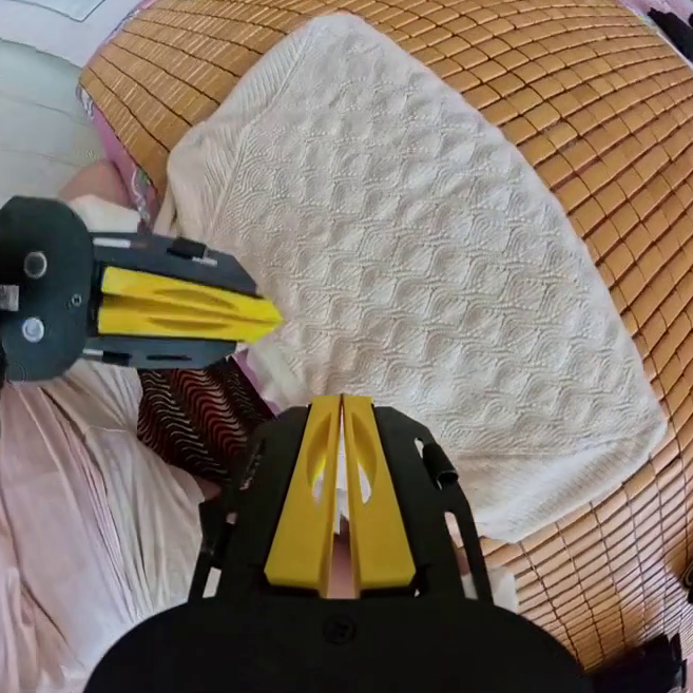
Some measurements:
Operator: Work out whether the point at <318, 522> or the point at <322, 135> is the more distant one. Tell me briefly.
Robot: The farther one is the point at <322, 135>.
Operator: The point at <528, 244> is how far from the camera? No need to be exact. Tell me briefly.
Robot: Approximately 150 mm.
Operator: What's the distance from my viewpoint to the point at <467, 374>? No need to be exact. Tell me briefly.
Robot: The camera is 178 mm from the point at <467, 374>.
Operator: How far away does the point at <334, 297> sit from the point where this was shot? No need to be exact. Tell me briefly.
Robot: Maybe 198 mm.
